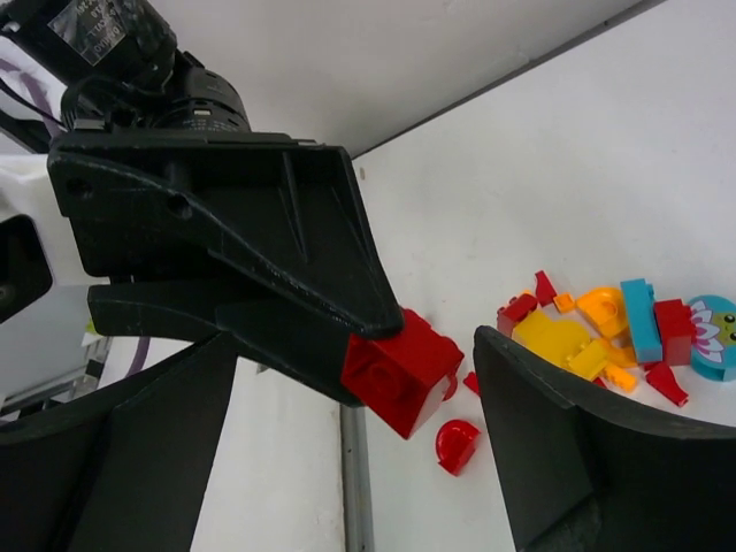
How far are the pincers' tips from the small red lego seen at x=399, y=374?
20 mm

